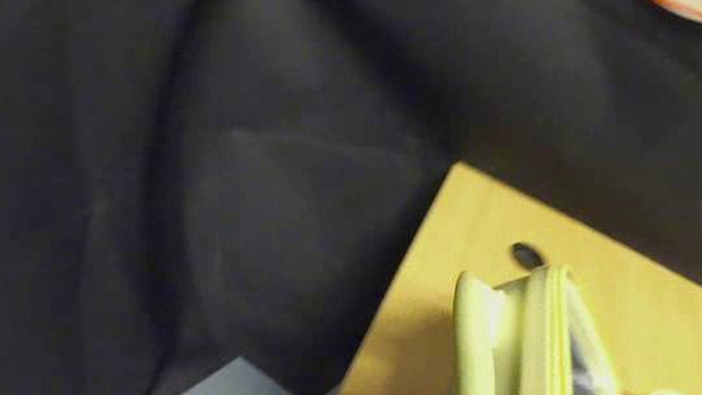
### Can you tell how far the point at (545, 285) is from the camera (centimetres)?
It's about 18 cm away.

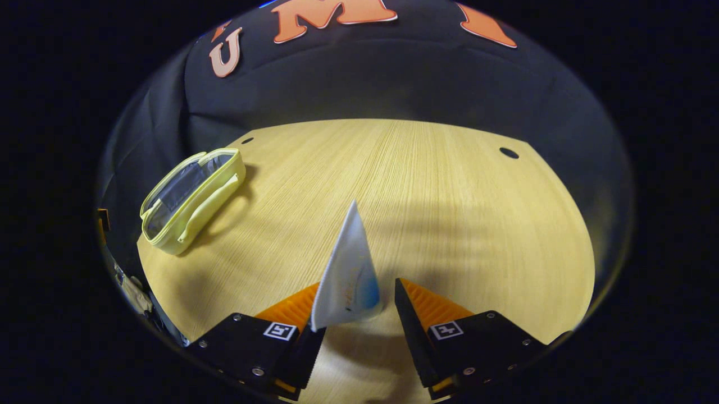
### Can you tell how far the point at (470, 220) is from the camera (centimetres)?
It's about 21 cm away.

